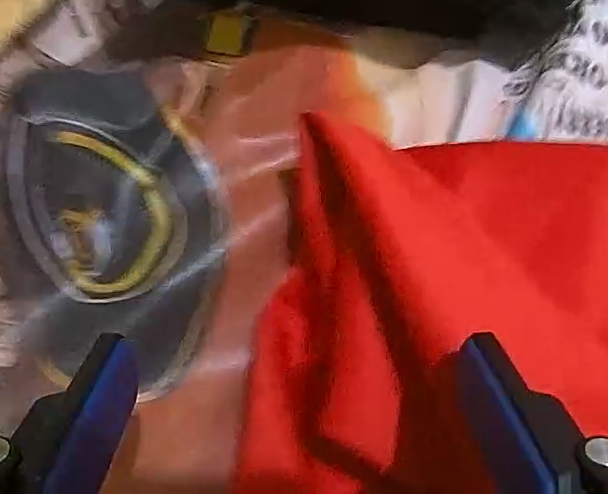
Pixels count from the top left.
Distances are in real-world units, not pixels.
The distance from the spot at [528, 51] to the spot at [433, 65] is 0.050 m.
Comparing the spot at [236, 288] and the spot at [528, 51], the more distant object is the spot at [528, 51].
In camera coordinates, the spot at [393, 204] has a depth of 0.166 m.
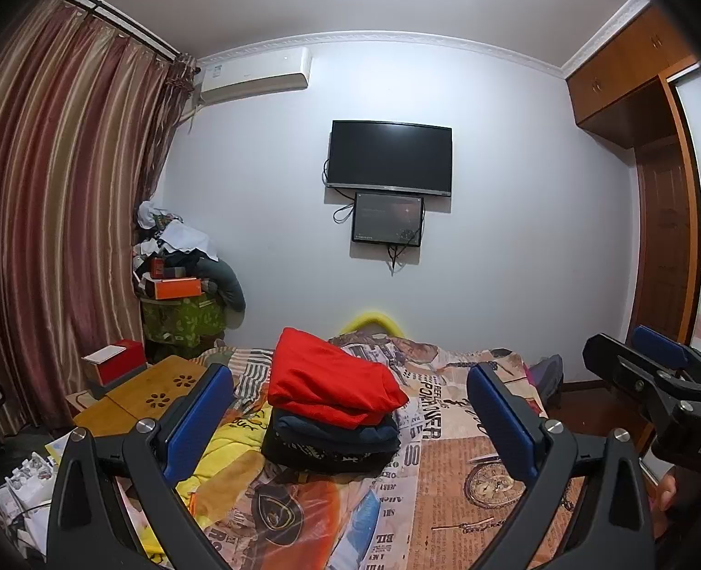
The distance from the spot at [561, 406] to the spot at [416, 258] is 1.479 m.
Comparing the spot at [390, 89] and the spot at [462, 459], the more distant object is the spot at [390, 89].
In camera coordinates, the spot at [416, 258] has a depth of 1.630 m.
